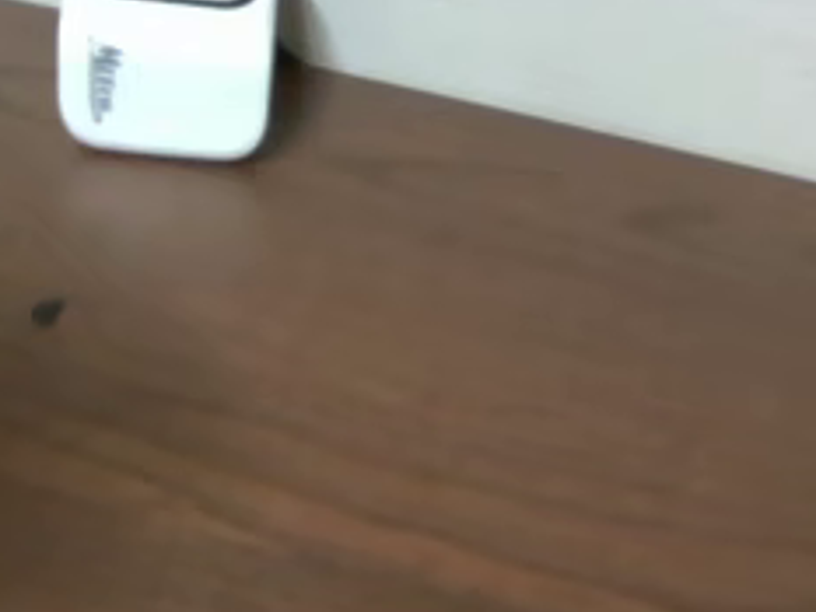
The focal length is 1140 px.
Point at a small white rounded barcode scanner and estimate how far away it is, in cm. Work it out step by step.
Position in the image: (173, 26)
Edges: (57, 9), (277, 30)
Apparent size = sqrt((277 - 57)^2 + (30 - 9)^2) = 221 px
Physical size: about 8.9 cm
Depth = focal length * physical size / apparent size = 1140 * 8.9 / 221 = 45.9 cm
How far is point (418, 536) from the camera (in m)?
0.329
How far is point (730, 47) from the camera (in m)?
0.554
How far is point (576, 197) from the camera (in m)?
0.522
